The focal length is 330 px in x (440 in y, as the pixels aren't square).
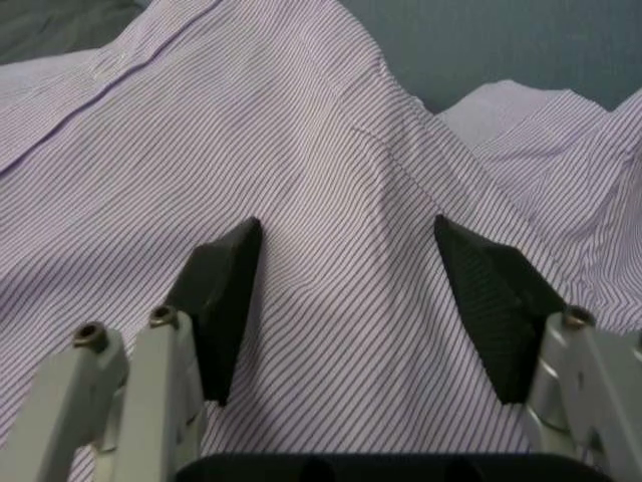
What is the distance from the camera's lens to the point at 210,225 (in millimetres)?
153

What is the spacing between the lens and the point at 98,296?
0.137m

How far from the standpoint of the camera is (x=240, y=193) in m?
0.160

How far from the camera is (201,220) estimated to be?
0.154m

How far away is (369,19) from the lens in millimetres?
348
